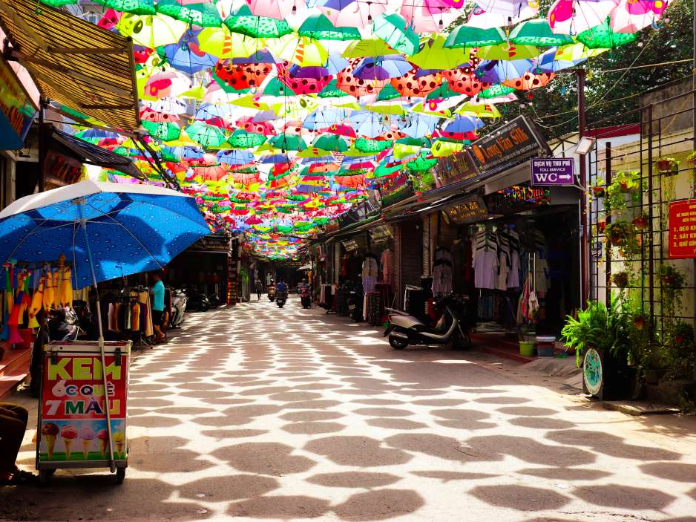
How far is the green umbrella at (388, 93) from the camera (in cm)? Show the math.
Opposite edges: (377, 95), (400, 95)
Physical size ≈ 33.4 cm
Size in pixels = 400 − 377 = 23 px
Focal length ≈ 700 px
Depth = focal length × physical size ÷ size in pixels = 700 × 33.4 ÷ 23 = 1016.5 cm
